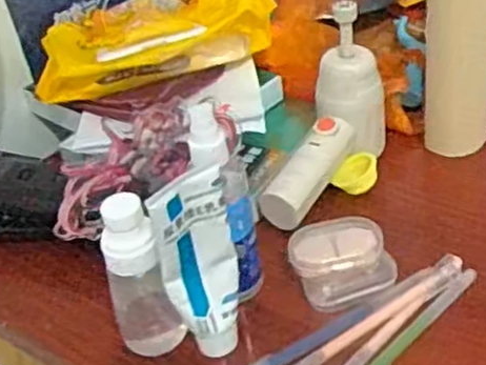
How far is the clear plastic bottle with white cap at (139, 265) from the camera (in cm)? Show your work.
Opposite edges: (107, 196), (162, 355)
True size ≈ 9.8 cm
Size in the image = √((162 - 107)² + (355 - 196)²) = 168 px
Focal length ≈ 710 px
Distance = focal length × true size / size in the image = 710 × 9.8 / 168 = 41.4 cm
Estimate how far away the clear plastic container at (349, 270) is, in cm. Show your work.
Opposite edges: (294, 273), (383, 234)
True size ≈ 6.3 cm
Size in the image = √((383 - 294)² + (273 - 234)²) = 97 px
Distance = focal length × true size / size in the image = 710 × 6.3 / 97 = 46.1 cm
